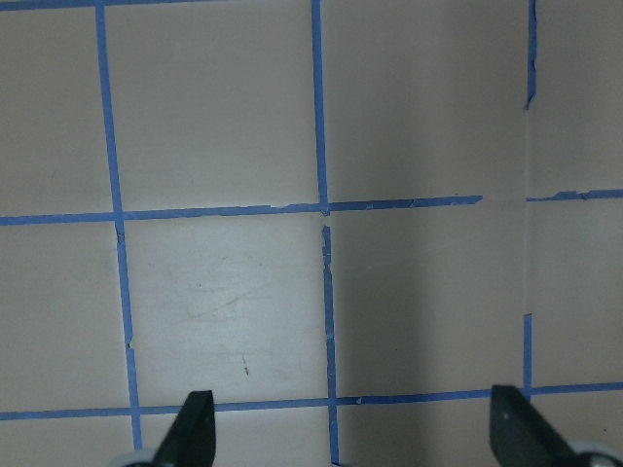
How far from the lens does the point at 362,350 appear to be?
0.546m

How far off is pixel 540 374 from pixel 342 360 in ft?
0.807

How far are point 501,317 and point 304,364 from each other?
0.246 metres

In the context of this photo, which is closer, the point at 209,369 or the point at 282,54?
the point at 282,54

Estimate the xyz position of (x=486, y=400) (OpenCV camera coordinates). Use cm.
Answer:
(21.0, 20.7, 55.6)

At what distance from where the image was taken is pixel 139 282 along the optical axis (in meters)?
0.531

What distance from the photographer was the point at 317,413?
553 millimetres

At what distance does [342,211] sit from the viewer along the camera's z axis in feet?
1.729

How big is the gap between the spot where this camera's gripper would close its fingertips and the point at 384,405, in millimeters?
428

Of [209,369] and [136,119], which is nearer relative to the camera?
[136,119]

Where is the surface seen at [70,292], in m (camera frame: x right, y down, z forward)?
(-0.289, 0.070, 0.531)

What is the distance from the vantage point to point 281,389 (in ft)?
1.801

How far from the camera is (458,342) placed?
0.547 metres

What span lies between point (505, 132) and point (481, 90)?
5.6cm

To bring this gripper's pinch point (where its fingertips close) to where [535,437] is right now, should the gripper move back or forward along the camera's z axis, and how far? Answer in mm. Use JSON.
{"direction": "back", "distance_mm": 46}

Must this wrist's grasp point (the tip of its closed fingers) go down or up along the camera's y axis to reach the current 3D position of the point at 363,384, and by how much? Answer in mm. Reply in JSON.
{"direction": "down", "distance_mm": 128}

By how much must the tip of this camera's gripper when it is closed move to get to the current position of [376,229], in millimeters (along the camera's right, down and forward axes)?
(59, -63, 369)

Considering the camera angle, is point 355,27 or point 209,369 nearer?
point 355,27

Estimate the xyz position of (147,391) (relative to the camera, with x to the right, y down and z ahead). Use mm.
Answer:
(-204, 193, 546)

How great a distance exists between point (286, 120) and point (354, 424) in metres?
0.377

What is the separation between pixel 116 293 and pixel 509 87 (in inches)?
20.33

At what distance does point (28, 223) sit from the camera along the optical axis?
0.521 meters

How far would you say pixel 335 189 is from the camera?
524 millimetres

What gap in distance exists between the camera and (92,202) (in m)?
0.520

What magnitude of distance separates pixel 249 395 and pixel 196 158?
29.2cm
